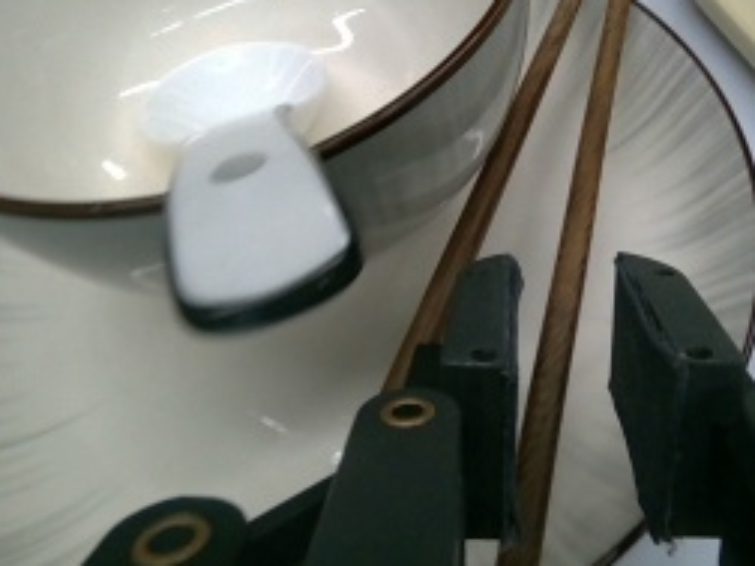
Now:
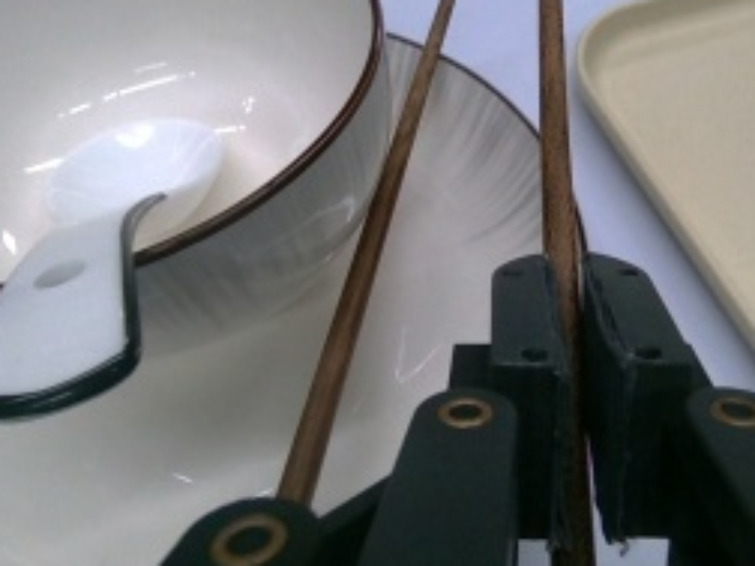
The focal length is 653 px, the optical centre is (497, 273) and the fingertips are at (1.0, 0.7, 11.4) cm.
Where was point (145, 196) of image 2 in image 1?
[273, 107]
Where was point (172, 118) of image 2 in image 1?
[265, 40]
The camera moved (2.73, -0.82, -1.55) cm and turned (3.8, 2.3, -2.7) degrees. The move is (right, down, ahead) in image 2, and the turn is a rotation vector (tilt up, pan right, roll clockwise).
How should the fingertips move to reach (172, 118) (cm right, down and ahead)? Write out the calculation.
Same point in image 1: (265, 40)
Lens distortion: small
Without the rotation = (265, 40) rotated by (-3.8, -2.3, 2.7) degrees = (251, 74)
Disparity in x = 251 - 172 = 79 px
Pixels from centre = 251 - 497 = -246 px
Depth = (focal length · move right - pixels from centre · move ahead) / disparity = (653 · 2.73 - (-246) · (-1.55)) / 79 = (1782.69 - 381.3) / 79 = 1401.39 / 79 = 17.7 cm
Right of the camera = (x - centre x) · depth / focal length = (172 - 497) · 17.7 / 653 = -8.8 cm
Down from the camera = (y - centre y) · depth / focal length = (118 - 273) · 17.7 / 653 = -4.2 cm
Offset = (right, down, depth) - fingertips = (-8.8, -4.2, 17.7) - (1.0, 0.7, 11.4) = (-9.8, -4.9, 6.3) cm
Between the fingers? no
